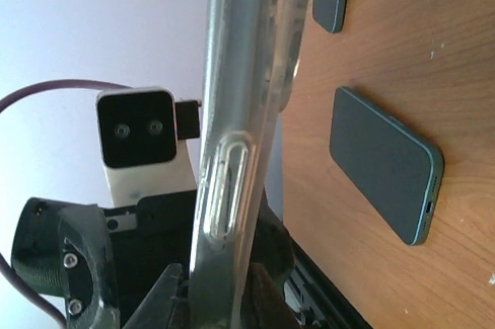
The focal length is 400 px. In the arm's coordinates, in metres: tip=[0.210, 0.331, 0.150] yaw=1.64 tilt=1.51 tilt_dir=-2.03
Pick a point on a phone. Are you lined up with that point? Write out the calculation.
Phone: pixel (395, 166)
Spot straight below the gripper: right of the picture
Gap right in the picture ≈ -0.162 m
Gap up in the picture ≈ 0.025 m
Picture right, in the arm's axes = (cos(yaw), sin(yaw)) = (cos(1.64), sin(1.64)) = (-0.069, 0.998)
Picture up, in the arm's axes = (-sin(yaw), cos(yaw)) = (-0.998, -0.069)
Move = gap right · picture right + gap up · picture up = -0.162 · (-0.069, 0.998) + 0.025 · (-0.998, -0.069) = (-0.014, -0.163) m
New position = tip + move = (0.210, 0.331) + (-0.014, -0.163) = (0.196, 0.168) m
Distance to move = √((-0.014)² + (-0.163)²) = 0.164 m
Lined up (within 0.02 m)? 0.164 ≥ 0.02, so no
